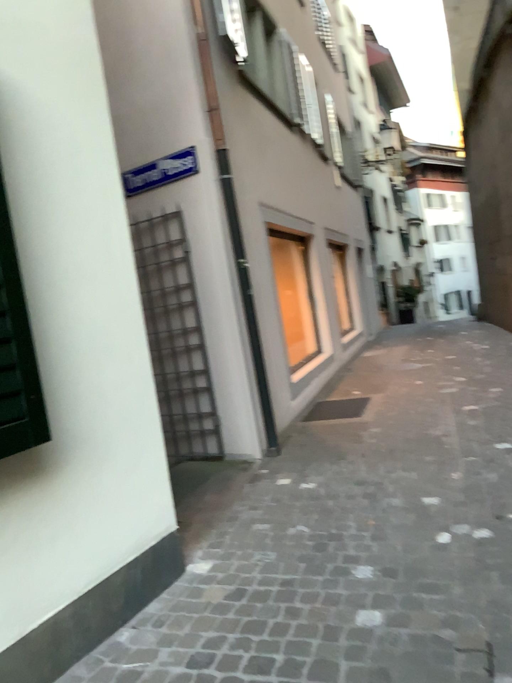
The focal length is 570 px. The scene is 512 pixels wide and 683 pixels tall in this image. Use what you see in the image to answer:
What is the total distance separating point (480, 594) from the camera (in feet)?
7.80

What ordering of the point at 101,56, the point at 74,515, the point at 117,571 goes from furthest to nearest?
the point at 101,56, the point at 117,571, the point at 74,515

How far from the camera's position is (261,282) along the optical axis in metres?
4.77

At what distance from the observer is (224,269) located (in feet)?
14.9

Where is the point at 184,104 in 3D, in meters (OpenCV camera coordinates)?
(-0.58, -1.88, 4.66)

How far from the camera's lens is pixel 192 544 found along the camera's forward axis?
3160 millimetres

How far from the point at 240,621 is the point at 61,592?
2.41ft

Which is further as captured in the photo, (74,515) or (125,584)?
(125,584)

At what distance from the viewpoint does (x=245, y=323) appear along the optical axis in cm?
461

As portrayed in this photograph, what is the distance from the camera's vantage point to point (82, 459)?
2.36 meters

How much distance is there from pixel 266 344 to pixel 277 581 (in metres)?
2.41

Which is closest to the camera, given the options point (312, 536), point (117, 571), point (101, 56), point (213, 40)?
point (117, 571)

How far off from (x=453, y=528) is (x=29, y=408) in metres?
2.20

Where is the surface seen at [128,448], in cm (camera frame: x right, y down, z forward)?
(-58, 52, 260)

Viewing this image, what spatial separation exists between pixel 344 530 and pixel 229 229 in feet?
8.14

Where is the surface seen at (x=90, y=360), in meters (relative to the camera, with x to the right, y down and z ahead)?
(-0.71, 0.11, 2.45)

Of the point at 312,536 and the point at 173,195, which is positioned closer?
the point at 312,536

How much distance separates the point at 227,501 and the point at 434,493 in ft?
4.37

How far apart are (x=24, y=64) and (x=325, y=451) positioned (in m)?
3.44

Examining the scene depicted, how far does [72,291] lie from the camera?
7.89 feet

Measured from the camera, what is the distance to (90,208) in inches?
101

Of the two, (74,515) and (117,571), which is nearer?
(74,515)

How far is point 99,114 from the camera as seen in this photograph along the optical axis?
8.68ft
